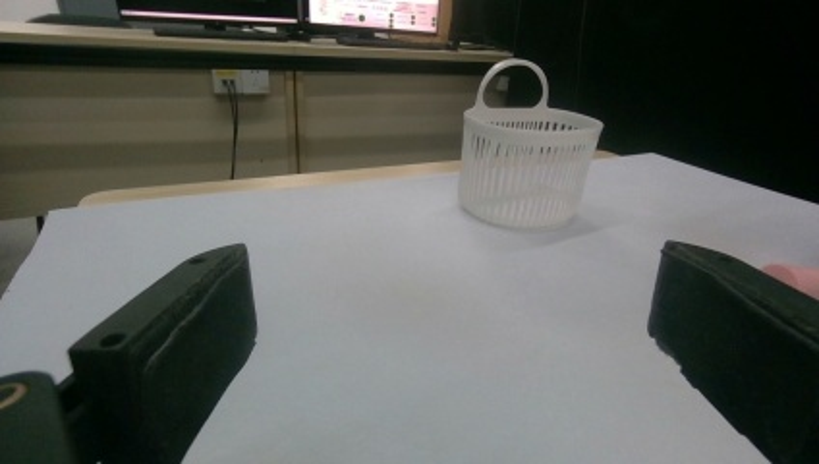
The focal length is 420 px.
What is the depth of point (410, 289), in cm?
29.6
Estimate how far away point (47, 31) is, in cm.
111.5
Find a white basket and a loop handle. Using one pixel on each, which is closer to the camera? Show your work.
White basket: pixel (530, 145), depth: about 34.9 cm
Loop handle: pixel (512, 62), depth: about 40.3 cm
Compare the depths: 34.9 < 40.3
Answer: white basket
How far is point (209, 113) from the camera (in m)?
1.343
